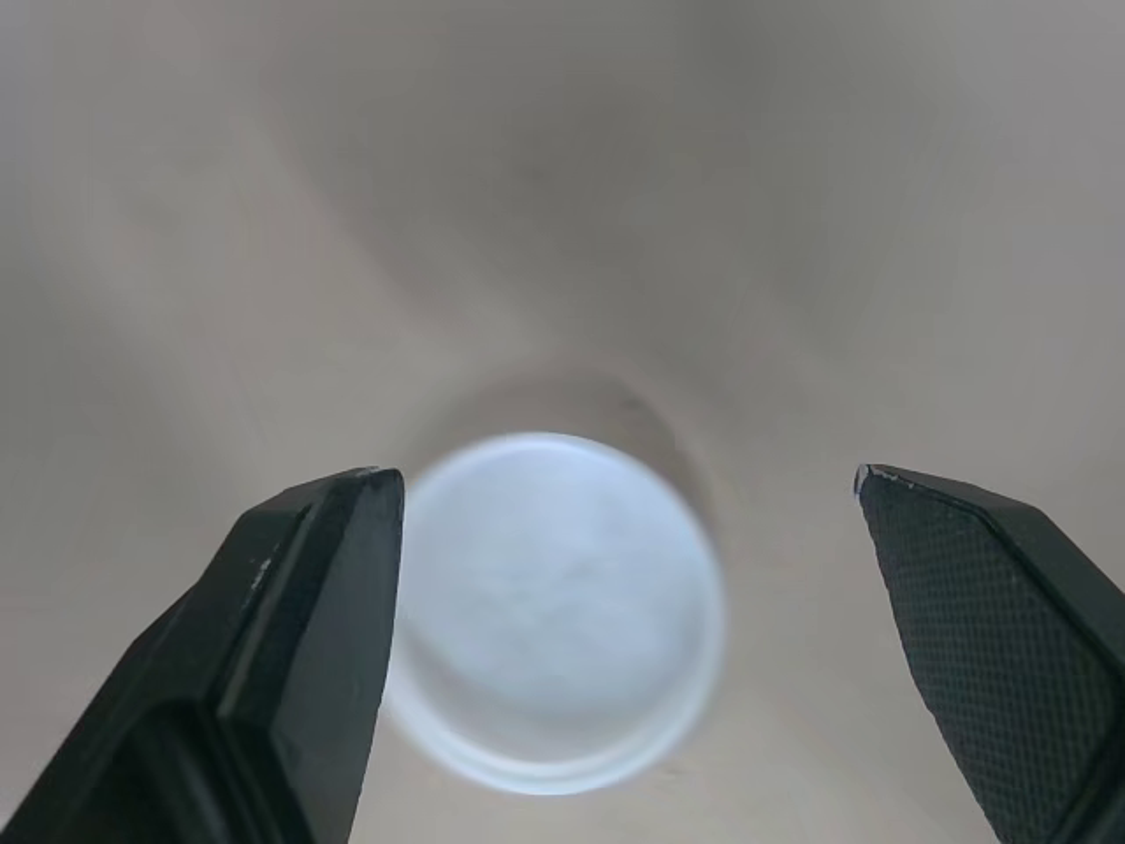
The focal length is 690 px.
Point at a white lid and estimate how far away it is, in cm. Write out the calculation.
Position in the image: (552, 607)
Edges: (542, 793), (579, 438)
Span in pixels = sqrt((579 - 542)^2 + (793 - 438)^2) = 357 px
Physical span ≈ 6.6 cm
Depth = focal length * physical span / span in pixels = 690 * 6.6 / 357 = 12.8 cm
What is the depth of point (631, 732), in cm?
12.5
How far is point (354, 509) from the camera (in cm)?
7.7
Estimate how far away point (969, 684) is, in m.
0.07
